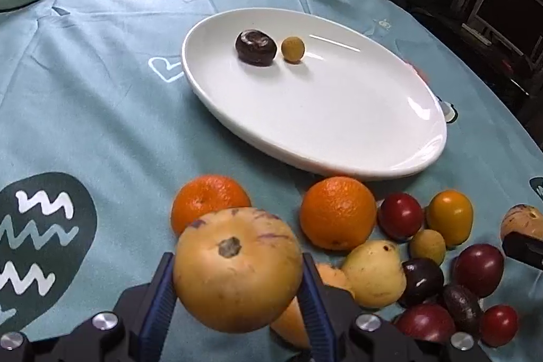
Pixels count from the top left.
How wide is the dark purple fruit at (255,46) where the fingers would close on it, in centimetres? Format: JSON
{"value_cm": 4.1}
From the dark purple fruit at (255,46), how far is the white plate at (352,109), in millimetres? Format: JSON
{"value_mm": 109}
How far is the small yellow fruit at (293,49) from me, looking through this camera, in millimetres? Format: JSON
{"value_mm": 312}
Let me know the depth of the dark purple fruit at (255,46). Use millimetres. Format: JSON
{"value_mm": 295}
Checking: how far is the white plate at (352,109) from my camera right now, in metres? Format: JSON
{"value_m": 0.290}
